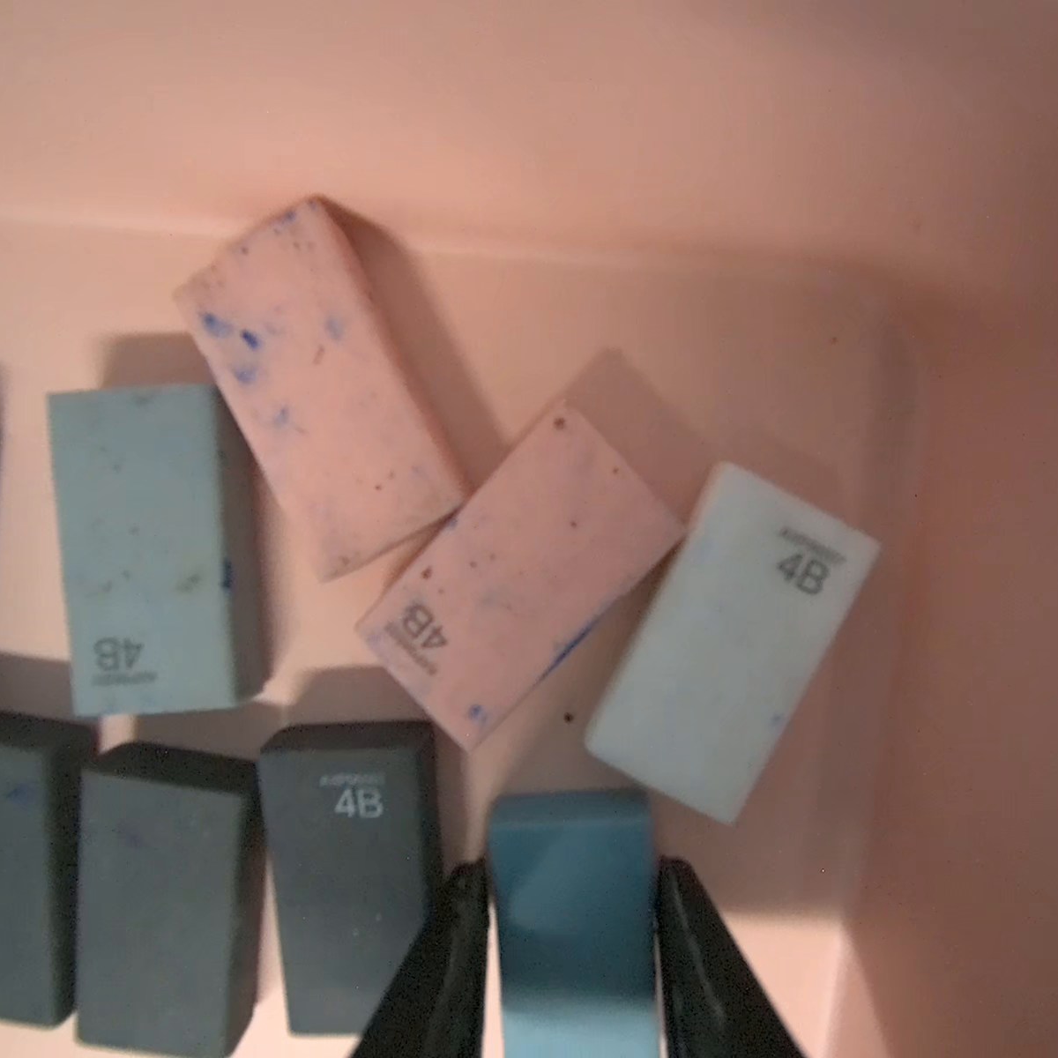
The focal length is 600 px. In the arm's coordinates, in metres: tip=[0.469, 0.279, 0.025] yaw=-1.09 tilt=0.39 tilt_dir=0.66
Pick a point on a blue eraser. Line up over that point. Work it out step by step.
Blue eraser: pixel (572, 953)
Spot straight below the gripper: (558, 884)
Offset right in the picture ≈ 0.002 m
Offset up in the picture ≈ -0.005 m
Picture right, in the arm's axes = (cos(yaw), sin(yaw)) = (cos(-1.09), sin(-1.09)) = (0.462, -0.887)
Picture up, in the arm's axes = (-sin(yaw), cos(yaw)) = (0.887, 0.462)
Move = offset right × picture right + offset up × picture up = 0.002 × (0.462, -0.887) + (-0.005) × (0.887, 0.462) = (-0.004, -0.004) m
New position = tip + move = (0.469, 0.279) + (-0.004, -0.004) = (0.465, 0.275) m
Length of the move = √((-0.004)² + (-0.004)²) = 0.006 m
Lined up already (within 0.02 m)? 0.006 < 0.02, so yes
